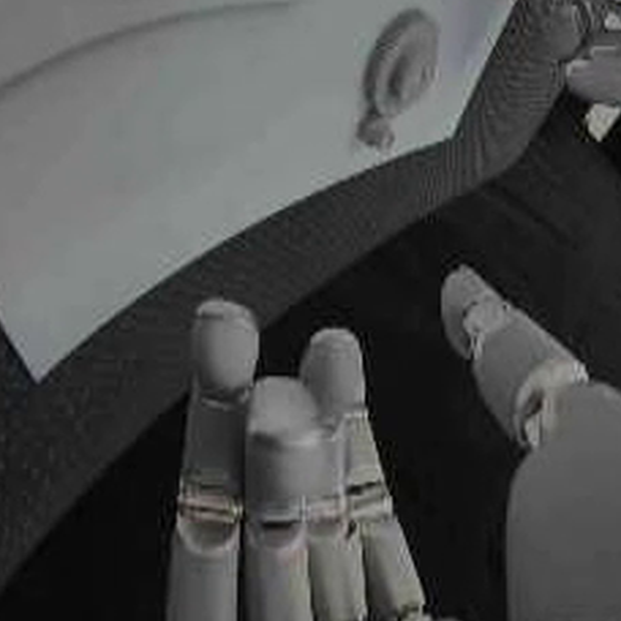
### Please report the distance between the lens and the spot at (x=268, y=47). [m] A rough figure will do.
0.16 metres

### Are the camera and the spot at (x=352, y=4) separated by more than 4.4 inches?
Yes

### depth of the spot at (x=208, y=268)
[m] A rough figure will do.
0.24 metres

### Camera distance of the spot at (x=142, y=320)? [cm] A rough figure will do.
22 centimetres

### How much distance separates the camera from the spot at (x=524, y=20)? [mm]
309 millimetres

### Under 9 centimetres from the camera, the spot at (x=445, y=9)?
No

